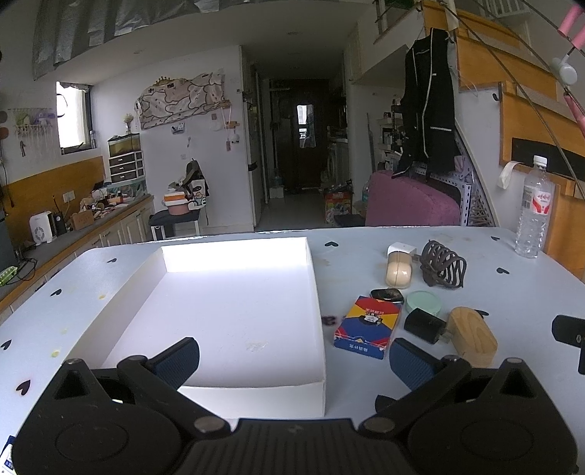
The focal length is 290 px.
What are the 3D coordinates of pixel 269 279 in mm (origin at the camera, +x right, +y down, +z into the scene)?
(-36, 67, 453)

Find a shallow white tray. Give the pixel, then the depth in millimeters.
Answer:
(233,296), 411 millimeters

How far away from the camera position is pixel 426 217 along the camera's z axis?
91.9cm

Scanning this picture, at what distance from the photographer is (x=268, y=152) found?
14.011 ft

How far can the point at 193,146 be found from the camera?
2691mm

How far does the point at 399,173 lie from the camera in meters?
1.22

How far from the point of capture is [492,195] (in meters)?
0.72

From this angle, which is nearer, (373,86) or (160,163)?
(373,86)

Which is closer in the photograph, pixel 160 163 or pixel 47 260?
pixel 47 260

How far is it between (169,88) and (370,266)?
9.452 ft

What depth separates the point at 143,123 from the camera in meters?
2.55

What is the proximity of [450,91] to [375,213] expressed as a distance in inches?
29.66

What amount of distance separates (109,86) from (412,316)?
11.550 feet

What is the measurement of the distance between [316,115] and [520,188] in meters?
4.17

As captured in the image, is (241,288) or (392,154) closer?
(241,288)

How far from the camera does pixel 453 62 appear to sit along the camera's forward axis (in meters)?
0.78

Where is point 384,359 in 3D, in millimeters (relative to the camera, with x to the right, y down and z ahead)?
(99, 128, 277)

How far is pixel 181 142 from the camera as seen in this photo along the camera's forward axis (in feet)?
8.77
